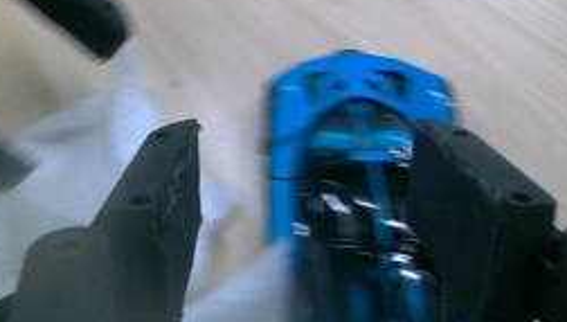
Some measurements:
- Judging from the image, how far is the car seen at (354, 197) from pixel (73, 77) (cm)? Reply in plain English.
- Close to 14.5cm.
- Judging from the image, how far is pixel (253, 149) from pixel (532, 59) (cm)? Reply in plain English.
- Close to 12.4cm.
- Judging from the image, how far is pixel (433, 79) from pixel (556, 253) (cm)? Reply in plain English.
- Close to 11.5cm.
